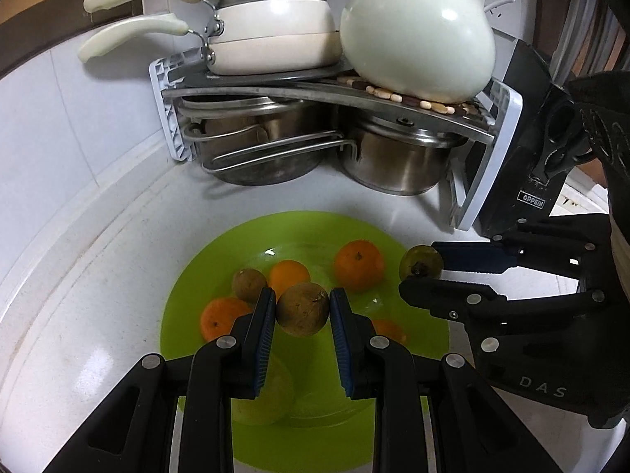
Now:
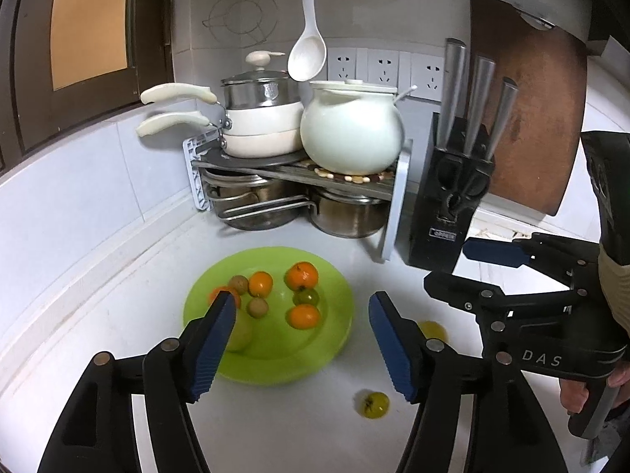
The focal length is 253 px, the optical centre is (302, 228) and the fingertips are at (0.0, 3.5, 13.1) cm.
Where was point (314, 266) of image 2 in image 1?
[376, 247]
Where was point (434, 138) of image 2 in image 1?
[546, 71]
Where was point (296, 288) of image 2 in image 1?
[352, 285]
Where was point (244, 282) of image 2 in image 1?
[259, 280]
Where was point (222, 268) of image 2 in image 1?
[216, 254]
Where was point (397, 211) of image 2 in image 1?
[499, 160]
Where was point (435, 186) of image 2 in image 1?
[536, 136]
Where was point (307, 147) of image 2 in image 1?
[354, 54]
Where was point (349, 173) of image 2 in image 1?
[426, 96]
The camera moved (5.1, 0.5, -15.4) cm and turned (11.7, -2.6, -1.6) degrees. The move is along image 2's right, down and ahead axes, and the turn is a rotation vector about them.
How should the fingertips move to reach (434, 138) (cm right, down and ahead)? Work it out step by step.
Match in image 1: (546, 71)
Lens distortion: too large to triangulate
Estimated depth ≈ 27.8 cm
Right of the camera ≈ 16.9 cm
Down from the camera ≈ -11.5 cm
Offset = (right, down, depth) − fingertips = (16.9, -11.5, 27.8) − (0.0, 3.5, 13.1) = (16.9, -15.0, 14.7) cm
Between the fingers? no
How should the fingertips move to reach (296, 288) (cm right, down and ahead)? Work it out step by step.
Match in image 1: (352, 285)
Lens distortion: small
With the camera's turn undone = (352, 285) rotated by (-11.7, 2.6, 1.6) degrees = (366, 345)
Shift in x = 366 − 296 = 70 px
Pixels from centre = 366 − 302 = 64 px
Depth = (focal length × move right − pixels from centre × move ahead) ÷ shift = (253 × 5.1 − 64 × (-15.4)) ÷ 70 = (1290.3 − (-985.6)) ÷ 70 = 2275.9 ÷ 70 = 32.5 cm
Right of the camera ≈ -0.8 cm
Down from the camera ≈ 7.9 cm
Offset = (right, down, depth) − fingertips = (-0.8, 7.9, 32.5) − (0.0, 3.5, 13.1) = (-0.8, 4.4, 19.4) cm
Between the fingers? no
